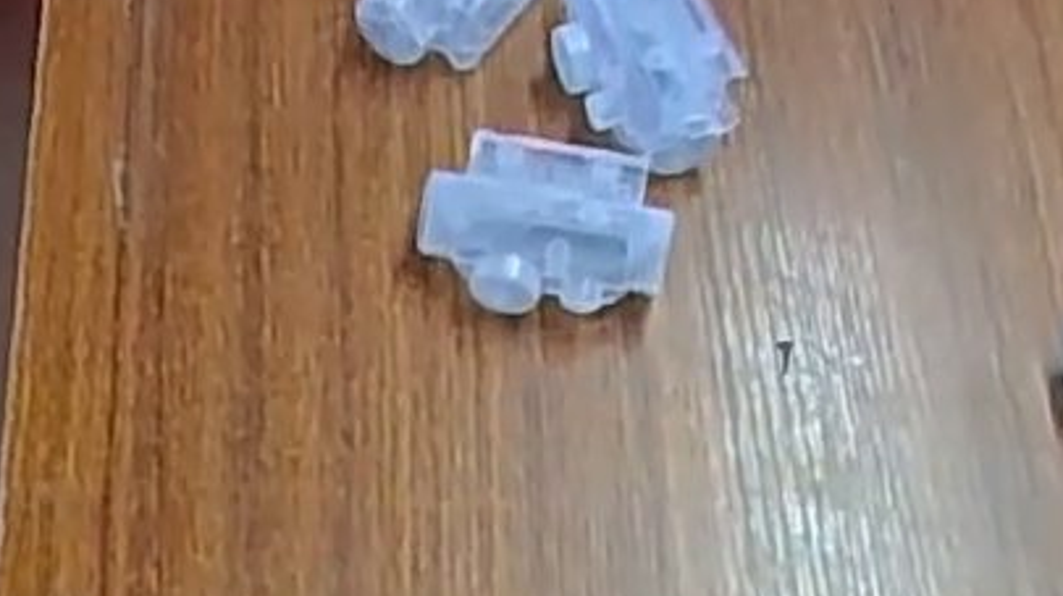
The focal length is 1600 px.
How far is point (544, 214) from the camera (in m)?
0.43
